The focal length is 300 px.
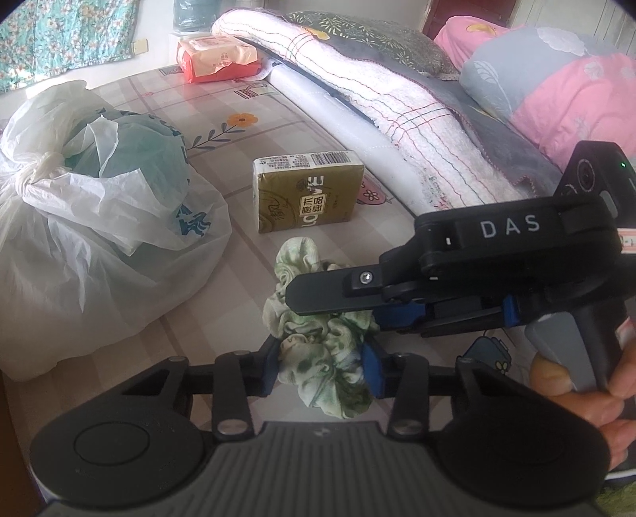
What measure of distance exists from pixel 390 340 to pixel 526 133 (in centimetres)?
47.5

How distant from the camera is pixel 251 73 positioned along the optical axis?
0.378 m

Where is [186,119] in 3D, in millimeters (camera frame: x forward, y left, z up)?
(291, 159, 181)

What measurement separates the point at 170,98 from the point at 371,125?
0.278m

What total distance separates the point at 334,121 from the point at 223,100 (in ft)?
0.504

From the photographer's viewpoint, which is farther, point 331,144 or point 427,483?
point 331,144

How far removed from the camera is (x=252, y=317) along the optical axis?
0.581ft

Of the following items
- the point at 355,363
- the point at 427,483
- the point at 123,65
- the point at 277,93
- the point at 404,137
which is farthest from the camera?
the point at 123,65

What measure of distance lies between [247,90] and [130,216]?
32.3 centimetres

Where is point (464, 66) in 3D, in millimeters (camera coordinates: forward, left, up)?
(437, -284, 413)

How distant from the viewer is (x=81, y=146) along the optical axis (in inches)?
4.69

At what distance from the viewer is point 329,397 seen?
12.5 cm

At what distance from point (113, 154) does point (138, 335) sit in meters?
0.107

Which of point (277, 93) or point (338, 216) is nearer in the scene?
point (338, 216)

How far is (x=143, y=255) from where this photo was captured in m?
0.145

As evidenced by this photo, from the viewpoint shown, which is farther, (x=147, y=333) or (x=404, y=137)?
(x=404, y=137)

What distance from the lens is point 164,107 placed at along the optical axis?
306 millimetres

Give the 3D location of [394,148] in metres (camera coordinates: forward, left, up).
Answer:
(0.283, -0.075, 0.129)

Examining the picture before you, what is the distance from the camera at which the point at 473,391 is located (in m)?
0.071

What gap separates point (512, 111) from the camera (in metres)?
0.384

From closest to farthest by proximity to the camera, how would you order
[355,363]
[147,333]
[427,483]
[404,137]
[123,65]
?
[427,483] < [355,363] < [147,333] < [404,137] < [123,65]

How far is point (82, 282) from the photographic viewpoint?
0.112 meters

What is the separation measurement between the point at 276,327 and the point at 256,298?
2.09 inches
